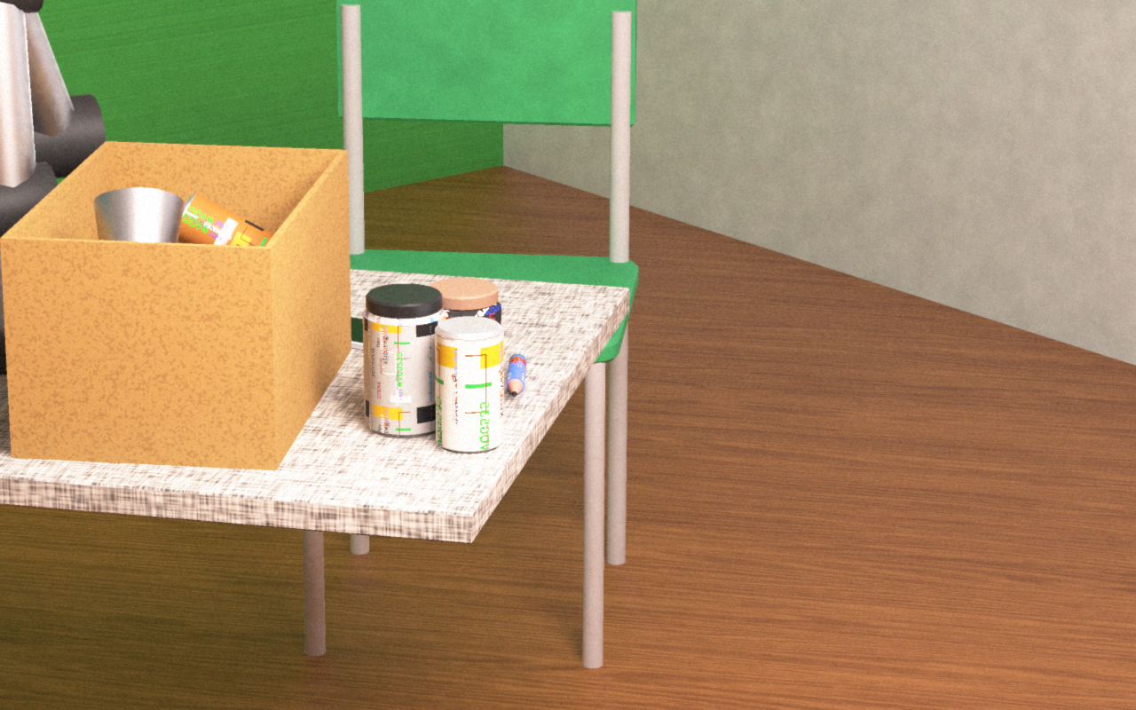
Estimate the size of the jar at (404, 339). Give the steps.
True span ≈ 15.2 cm
Edges: (404, 283), (404, 437)
Apparent span = 437 - 283 = 154 px
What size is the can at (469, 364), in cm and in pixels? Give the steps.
True span ≈ 13.3 cm
Edges: (469, 316), (469, 453)
Apparent span = 453 - 316 = 137 px
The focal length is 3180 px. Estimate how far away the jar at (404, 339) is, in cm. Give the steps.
Depth = focal length * true span / apparent span = 3180 * 15.2 / 154 = 313.9 cm
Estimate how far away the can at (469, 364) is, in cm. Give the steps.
Depth = focal length * true span / apparent span = 3180 * 13.3 / 137 = 308.7 cm
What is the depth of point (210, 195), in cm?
335.6
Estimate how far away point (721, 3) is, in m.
6.226
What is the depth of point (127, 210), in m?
3.070
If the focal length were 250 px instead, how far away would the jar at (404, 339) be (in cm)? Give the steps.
Depth = focal length * true span / apparent span = 250 * 15.2 / 154 = 24.7 cm
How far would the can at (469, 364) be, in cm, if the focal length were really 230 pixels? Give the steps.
Depth = focal length * true span / apparent span = 230 * 13.3 / 137 = 22.3 cm
